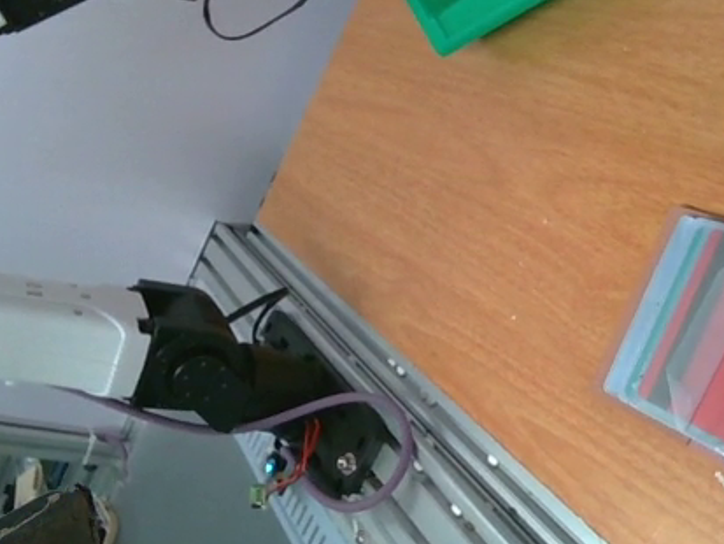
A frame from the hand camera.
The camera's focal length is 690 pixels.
Along the camera's viewing axis, the point at column 319, row 120 is 26.6 inches out.
The estimated depth of the point at column 181, row 348 from the camera is 17.5 inches.
Measured in 3D, the distance from the point at column 319, row 120 to the point at column 447, row 153 is 8.3 inches.
The depth of the point at column 503, row 329 is 16.2 inches.
Of the point at column 532, row 155 and the point at column 447, row 153, the one in front from the camera's view is the point at column 532, row 155.
Out of the point at column 41, row 216 and the point at column 558, row 150, closest to the camera is the point at column 558, row 150.
